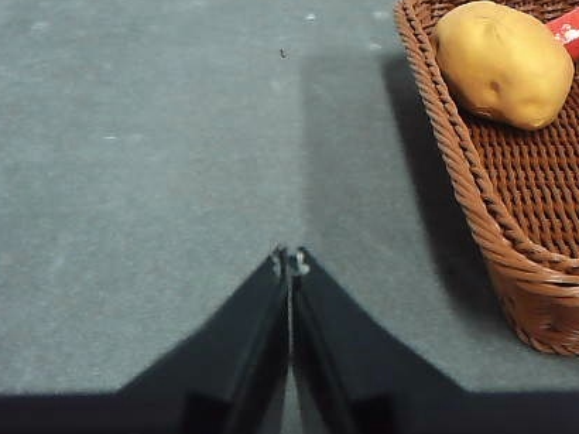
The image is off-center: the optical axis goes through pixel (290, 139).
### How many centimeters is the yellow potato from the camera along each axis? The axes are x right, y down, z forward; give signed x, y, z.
[12.1, -4.0, 35.9]

